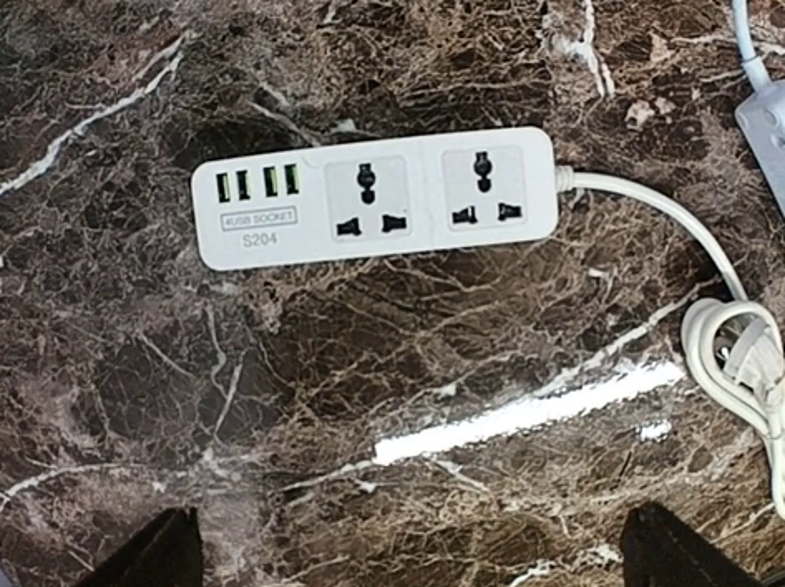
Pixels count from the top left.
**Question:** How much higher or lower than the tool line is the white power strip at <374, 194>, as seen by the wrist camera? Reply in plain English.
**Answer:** Seen from the wrist camera, the white power strip at <374, 194> sits off the gripper axis vertically, at 8 mm up.

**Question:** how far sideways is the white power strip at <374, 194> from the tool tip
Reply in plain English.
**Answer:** Taken left-right from the claw, the white power strip at <374, 194> is located 17 mm left.

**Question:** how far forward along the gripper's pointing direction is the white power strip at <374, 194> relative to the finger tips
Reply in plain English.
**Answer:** Looking down the gripper's axis, the fingertips are behind the white power strip at <374, 194> by 164 mm.

